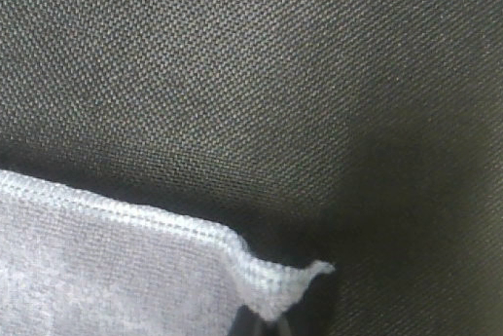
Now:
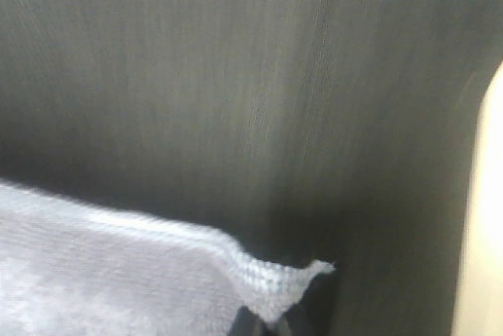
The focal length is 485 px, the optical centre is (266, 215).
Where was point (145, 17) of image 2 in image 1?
out of view
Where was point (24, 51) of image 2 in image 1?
out of view
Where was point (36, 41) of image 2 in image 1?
out of view
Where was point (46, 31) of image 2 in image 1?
out of view
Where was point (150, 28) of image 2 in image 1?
out of view
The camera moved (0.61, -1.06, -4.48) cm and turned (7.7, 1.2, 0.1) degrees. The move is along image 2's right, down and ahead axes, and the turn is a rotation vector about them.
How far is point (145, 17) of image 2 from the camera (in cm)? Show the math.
Match in image 1: out of view, so can't triangulate
Depth by eye: about 20.7 cm
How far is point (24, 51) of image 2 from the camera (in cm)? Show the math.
Match in image 1: out of view, so can't triangulate
Depth by eye: about 20.1 cm
